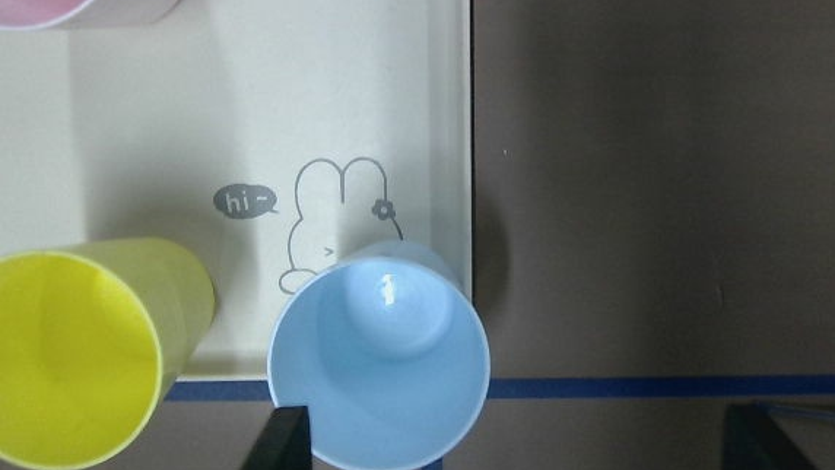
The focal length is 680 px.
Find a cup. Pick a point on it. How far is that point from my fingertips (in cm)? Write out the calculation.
Where the fingertips would meet: at (523, 419), depth ≈ 16.0 cm
Cup: at (105, 320), depth ≈ 28.9 cm
Forward = object depth - fingertip depth = 28.9 - 16.0 = 12.9 cm
Right of the fingertips ≈ -16.8 cm
Down from the fingertips ≈ 0.4 cm
Total distance = sqrt(forward^2 + right^2 + down^2) = sqrt(12.9^2 + (-16.8)^2 + 0.4^2) = 21.2 cm
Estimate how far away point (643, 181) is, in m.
0.315
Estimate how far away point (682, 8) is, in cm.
30.7
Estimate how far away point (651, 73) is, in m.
0.309
